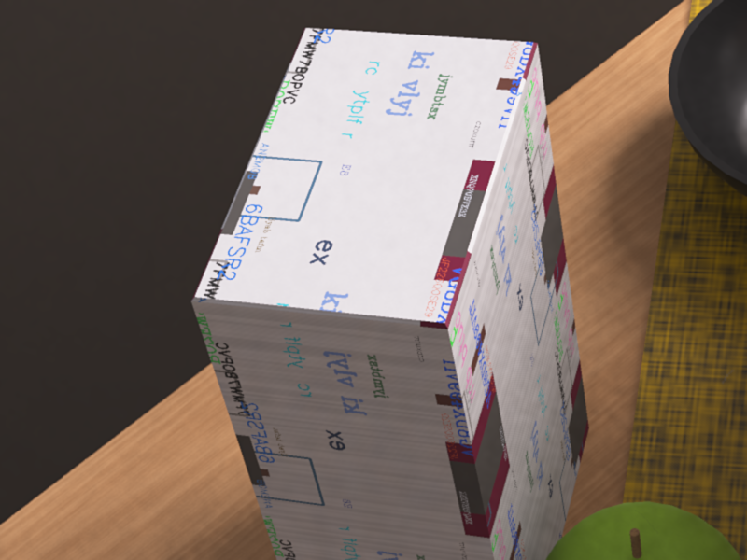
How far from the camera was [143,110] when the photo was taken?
3.173ft

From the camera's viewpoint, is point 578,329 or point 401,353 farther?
point 578,329

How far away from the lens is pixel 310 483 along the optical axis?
1.822ft

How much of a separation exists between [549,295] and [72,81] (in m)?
0.390

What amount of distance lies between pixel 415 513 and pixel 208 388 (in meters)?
0.165

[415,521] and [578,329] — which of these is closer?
[415,521]

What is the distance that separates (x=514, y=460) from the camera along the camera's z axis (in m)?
0.571

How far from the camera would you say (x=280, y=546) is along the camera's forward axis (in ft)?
1.911

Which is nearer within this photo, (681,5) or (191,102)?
(681,5)

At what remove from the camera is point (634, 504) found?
1.928ft

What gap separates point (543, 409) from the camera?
23.65 inches

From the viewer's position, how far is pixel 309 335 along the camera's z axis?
0.508 metres

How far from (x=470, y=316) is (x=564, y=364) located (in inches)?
4.60

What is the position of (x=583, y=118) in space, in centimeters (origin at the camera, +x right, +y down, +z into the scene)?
(7.3, -5.7, 75.9)

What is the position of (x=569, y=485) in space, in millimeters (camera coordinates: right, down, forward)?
(58, 61, 646)

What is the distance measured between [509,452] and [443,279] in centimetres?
8.0

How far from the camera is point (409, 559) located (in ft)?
1.871
